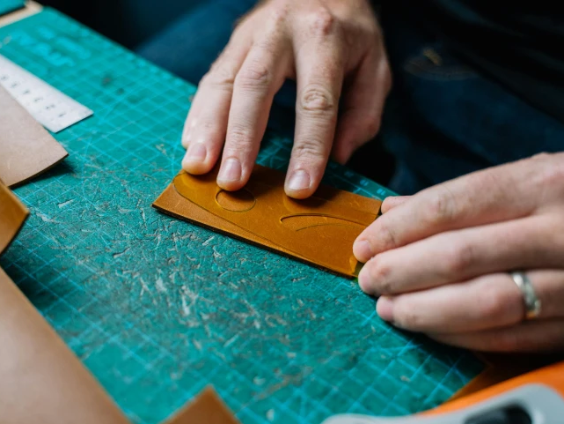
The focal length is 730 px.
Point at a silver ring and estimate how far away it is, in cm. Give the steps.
Location: (527, 294)
Edges: (517, 271), (536, 316)
Span in pixels = √((536 - 517)² + (316 - 271)²) = 49 px
Real span ≈ 2.0 cm
Distance = focal length × real span / span in pixels = 730 × 2.0 / 49 = 29.8 cm
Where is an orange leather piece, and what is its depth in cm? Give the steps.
Location: (276, 216)
Edges: (162, 193), (361, 232)
Span in pixels = √((361 - 162)² + (232 - 193)²) = 203 px
Real span ≈ 10.0 cm
Distance = focal length × real span / span in pixels = 730 × 10.0 / 203 = 36.0 cm
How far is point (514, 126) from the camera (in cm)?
44.6
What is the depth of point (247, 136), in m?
0.378
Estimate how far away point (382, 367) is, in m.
0.313
